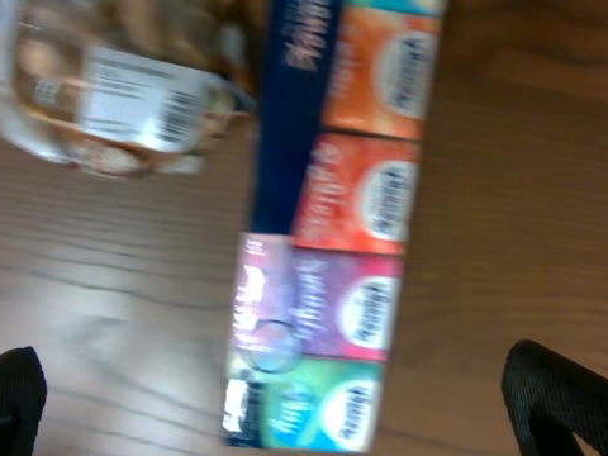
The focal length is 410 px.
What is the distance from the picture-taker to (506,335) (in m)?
0.26

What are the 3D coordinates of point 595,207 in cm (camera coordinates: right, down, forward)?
(17.5, -1.3, 25.3)

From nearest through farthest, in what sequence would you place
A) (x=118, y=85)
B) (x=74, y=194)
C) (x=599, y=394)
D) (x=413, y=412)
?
(x=599, y=394) → (x=118, y=85) → (x=74, y=194) → (x=413, y=412)

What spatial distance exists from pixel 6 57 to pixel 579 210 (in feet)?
0.98

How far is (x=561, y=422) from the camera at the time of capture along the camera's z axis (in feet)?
0.25

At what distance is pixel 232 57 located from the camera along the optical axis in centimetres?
20.5

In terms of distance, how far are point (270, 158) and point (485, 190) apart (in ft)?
0.46

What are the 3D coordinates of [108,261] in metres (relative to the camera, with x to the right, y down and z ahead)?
(-0.114, 0.020, 0.234)

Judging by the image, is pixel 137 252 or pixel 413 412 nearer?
pixel 137 252

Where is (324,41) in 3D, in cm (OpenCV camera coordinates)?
(0.9, -7.8, 17.0)

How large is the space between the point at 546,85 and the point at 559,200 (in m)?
0.07

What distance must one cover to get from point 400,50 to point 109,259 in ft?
0.62

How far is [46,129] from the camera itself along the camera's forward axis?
0.533 feet

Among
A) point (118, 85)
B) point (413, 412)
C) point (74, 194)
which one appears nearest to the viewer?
point (118, 85)

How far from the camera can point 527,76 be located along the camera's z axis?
0.24m

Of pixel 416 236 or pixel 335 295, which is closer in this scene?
pixel 335 295

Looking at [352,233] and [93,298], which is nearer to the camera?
[352,233]

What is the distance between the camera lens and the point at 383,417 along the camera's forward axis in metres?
0.26

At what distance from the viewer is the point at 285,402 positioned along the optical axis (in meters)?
0.20

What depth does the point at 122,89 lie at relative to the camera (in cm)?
16.5

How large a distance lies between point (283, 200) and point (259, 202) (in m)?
0.01

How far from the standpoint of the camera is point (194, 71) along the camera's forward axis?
0.18 metres

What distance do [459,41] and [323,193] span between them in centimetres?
12.7
